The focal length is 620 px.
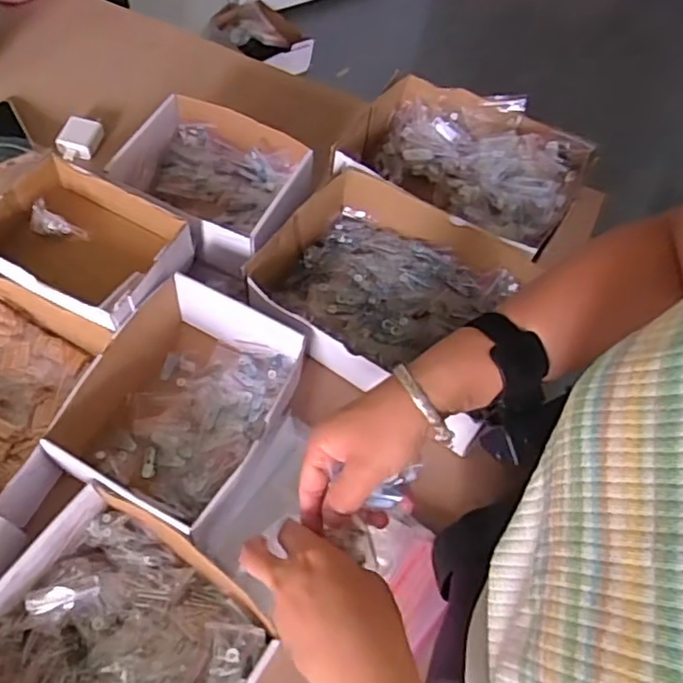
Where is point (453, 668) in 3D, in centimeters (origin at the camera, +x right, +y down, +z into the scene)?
(7.6, 22.7, 46.3)

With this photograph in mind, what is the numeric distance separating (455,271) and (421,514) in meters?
0.296

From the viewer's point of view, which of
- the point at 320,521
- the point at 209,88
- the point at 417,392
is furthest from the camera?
the point at 209,88

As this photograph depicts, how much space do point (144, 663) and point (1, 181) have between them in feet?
2.007

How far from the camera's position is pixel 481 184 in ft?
2.736

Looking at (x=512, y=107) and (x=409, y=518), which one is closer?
(x=409, y=518)

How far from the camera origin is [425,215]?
0.761 meters

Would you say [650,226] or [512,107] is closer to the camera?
[650,226]

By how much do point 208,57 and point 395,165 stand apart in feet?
1.182

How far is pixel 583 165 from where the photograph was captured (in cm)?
79.4

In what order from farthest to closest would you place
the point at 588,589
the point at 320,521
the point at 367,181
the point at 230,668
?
1. the point at 367,181
2. the point at 230,668
3. the point at 320,521
4. the point at 588,589

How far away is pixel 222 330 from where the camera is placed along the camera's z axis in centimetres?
71.9

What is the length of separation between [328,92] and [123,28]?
342 mm

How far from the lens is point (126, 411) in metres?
0.688

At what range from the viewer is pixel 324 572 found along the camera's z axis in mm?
407

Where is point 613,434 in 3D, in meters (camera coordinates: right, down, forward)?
(0.121, 0.041, 0.297)

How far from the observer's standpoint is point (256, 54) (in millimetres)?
1857

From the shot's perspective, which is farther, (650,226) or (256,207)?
(256,207)

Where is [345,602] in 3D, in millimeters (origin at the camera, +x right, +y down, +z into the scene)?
(2, 157, 391)

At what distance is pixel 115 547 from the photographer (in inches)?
23.25

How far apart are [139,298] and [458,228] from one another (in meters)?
0.378

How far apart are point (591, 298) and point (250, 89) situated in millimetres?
717

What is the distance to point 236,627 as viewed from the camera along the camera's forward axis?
54.6 centimetres
